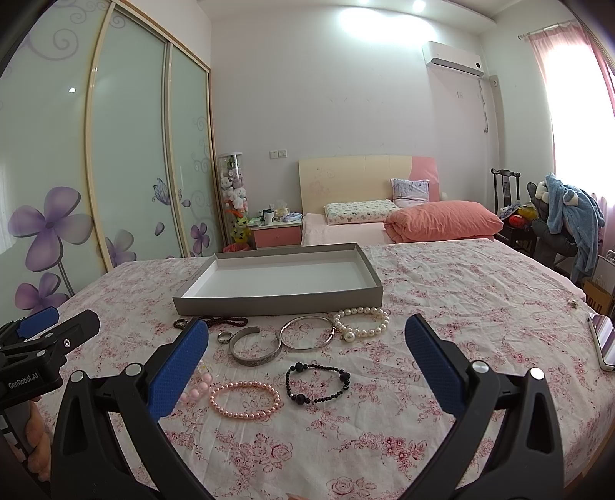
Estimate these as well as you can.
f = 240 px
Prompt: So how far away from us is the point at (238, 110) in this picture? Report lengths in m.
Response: 2.112 meters

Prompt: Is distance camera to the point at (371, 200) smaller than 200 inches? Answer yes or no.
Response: yes

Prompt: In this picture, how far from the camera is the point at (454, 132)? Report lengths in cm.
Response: 213.0 centimeters

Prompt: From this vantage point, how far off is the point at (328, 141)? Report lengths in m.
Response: 2.231 meters

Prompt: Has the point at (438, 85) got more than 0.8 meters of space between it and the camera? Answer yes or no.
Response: yes

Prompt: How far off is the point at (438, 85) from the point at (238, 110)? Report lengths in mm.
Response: 2301 millimeters

